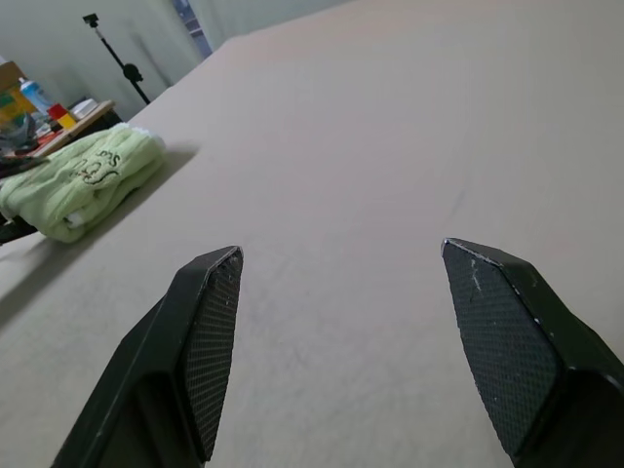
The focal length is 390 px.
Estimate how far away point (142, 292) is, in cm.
27.6
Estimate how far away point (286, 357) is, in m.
0.181
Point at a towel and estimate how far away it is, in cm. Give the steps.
Position in the image: (83, 180)
Edges: (24, 220), (162, 142)
Size in the image = √((162 - 24)² + (220 - 142)²) = 159 px
Physical size ≈ 15.5 cm
Depth = focal length × physical size / size in the image = 390 × 15.5 / 159 = 38.0 cm
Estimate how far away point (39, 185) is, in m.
0.385
